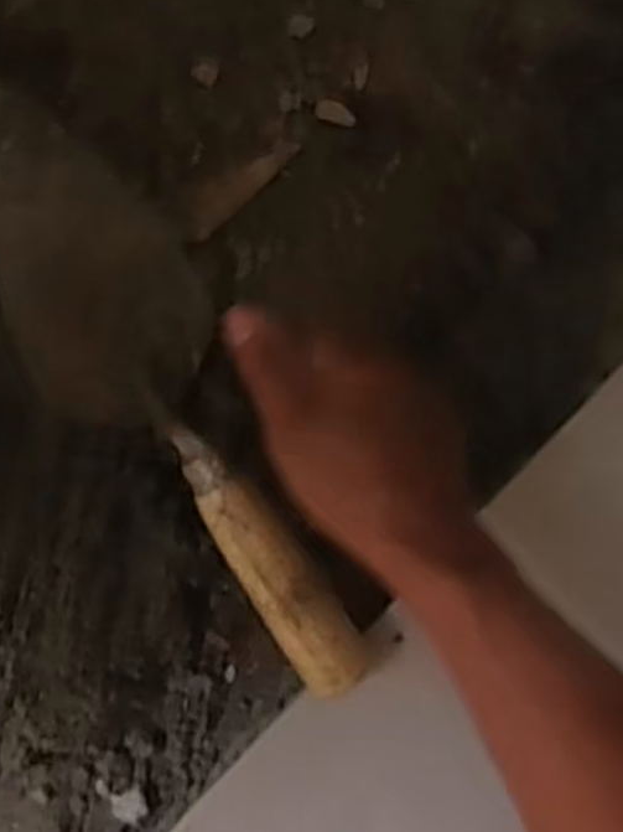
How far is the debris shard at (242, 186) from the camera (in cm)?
50.0
